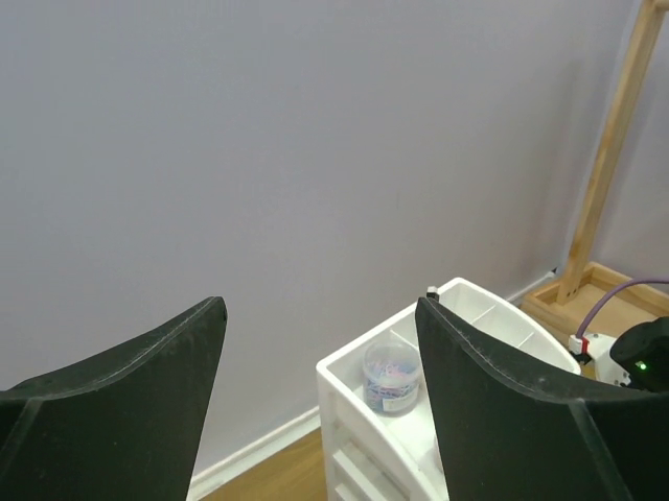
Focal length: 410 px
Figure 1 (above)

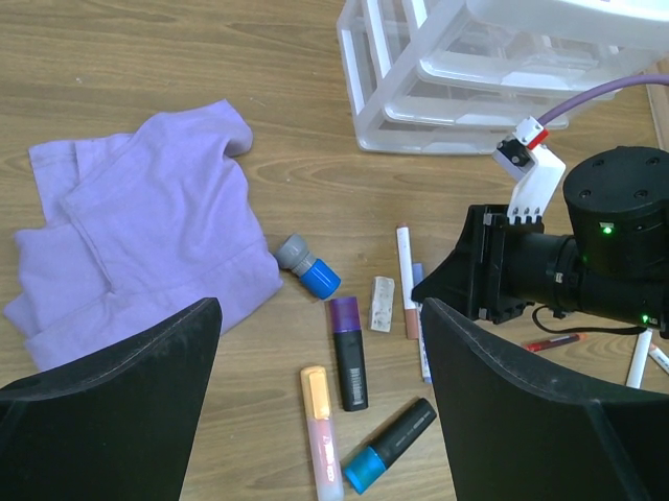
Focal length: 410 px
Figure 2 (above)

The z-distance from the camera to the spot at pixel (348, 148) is 0.448 metres.
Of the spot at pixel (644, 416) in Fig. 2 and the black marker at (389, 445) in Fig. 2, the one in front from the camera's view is the spot at pixel (644, 416) in Fig. 2.
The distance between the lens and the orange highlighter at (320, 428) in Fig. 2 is 0.358 metres.
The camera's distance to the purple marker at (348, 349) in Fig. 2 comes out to 0.382 metres.
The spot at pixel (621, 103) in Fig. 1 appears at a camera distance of 0.667 metres.
